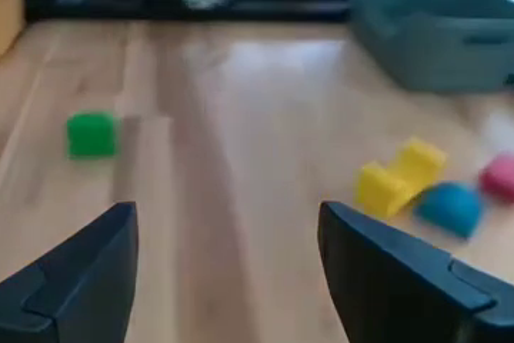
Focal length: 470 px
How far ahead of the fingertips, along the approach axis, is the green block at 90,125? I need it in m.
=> About 0.231m, forward only.
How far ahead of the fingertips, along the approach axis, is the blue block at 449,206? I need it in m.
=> About 0.175m, forward only.
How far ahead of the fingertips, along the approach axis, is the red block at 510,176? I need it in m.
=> About 0.204m, forward only.
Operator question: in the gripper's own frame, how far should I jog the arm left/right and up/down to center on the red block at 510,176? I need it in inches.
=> Go 8.5in to the right and 3.3in down.
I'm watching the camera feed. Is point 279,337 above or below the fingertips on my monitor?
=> Point 279,337 appears below the fingertips in the 2D image.
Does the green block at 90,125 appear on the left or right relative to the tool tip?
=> Going by the photo, left.
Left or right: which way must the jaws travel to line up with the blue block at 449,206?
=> Right, that's it.
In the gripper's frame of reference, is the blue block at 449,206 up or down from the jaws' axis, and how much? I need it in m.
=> The gripper should go 0.091m down.
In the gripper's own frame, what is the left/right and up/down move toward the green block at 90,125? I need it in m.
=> Shift 0.085m to the left and 0.054m down.
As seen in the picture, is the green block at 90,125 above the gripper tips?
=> Yes.
